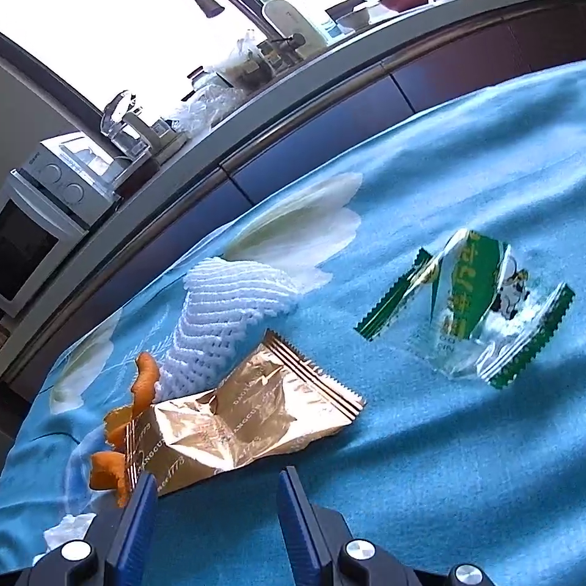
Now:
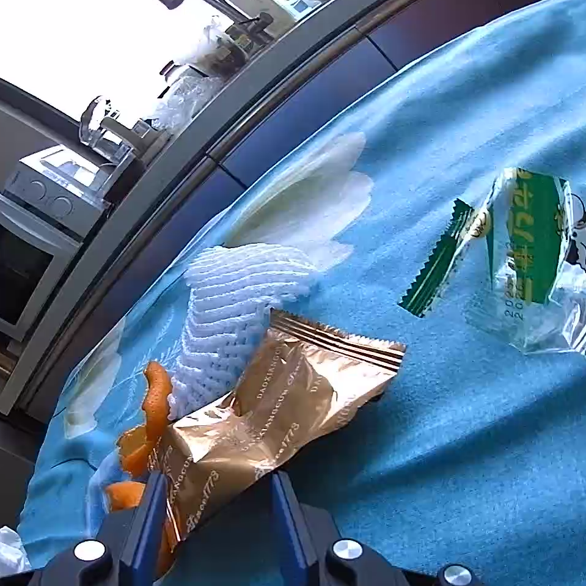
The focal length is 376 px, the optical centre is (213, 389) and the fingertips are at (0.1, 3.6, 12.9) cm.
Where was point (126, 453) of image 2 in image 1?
[110, 428]
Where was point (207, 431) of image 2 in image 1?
[184, 419]
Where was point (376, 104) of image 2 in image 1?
[379, 148]
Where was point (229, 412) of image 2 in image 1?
[206, 408]
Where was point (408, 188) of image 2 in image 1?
[388, 231]
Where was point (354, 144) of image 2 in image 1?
[351, 184]
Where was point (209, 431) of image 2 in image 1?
[186, 420]
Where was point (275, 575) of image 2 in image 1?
[236, 554]
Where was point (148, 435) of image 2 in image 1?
[133, 414]
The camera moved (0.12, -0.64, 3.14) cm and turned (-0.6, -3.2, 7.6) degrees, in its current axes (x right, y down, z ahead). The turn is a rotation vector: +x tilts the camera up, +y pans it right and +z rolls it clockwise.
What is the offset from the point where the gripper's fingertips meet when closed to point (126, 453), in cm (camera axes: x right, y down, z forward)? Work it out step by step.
In image 1: (110, 428)
Lens distortion: small
Without the rotation = (110, 428) rotated by (0.6, 3.2, -7.6) degrees = (138, 435)
Shift in y = 435 − 453 = -18 px
Pixels from centre = 435 − 389 = 46 px
Depth = (focal length × move down − pixels from centre × move ahead) ÷ shift = (376 × (-0.64) − 46 × 3.14) ÷ (-18) = (-240.64 − 144.44) ÷ (-18) = -385.08 ÷ (-18) = 21.4 cm
Right of the camera ≈ -5.1 cm
Down from the camera ≈ 3.8 cm
Offset = (right, down, depth) − fingertips = (-5.1, 3.8, 21.4) − (0.1, 3.6, 12.9) = (-5.2, 0.2, 8.5) cm
Between the fingers? no
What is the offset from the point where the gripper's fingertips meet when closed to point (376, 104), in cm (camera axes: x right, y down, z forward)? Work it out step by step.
In image 1: (379, 148)
Lens distortion: too large to triangulate
Estimated depth ≈ 18.6 cm
Right of the camera ≈ 11.3 cm
Down from the camera ≈ -19.8 cm
Offset = (right, down, depth) − fingertips = (11.3, -19.8, 18.6) − (0.1, 3.6, 12.9) = (11.2, -23.4, 5.7) cm
Between the fingers? no
